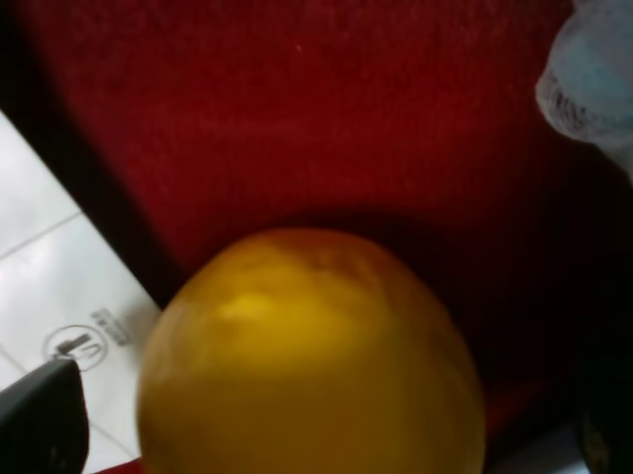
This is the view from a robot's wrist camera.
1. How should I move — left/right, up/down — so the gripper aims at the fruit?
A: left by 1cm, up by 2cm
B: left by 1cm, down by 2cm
A
